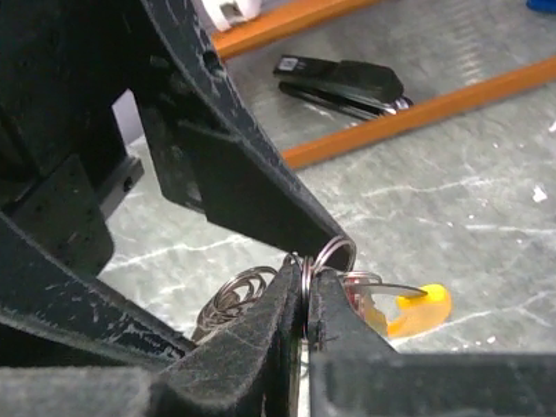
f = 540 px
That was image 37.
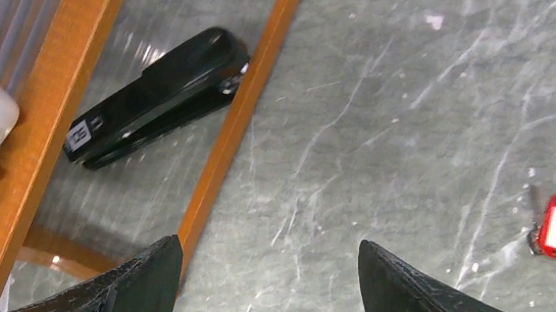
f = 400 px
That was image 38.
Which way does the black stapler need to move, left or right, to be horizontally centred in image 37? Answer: left
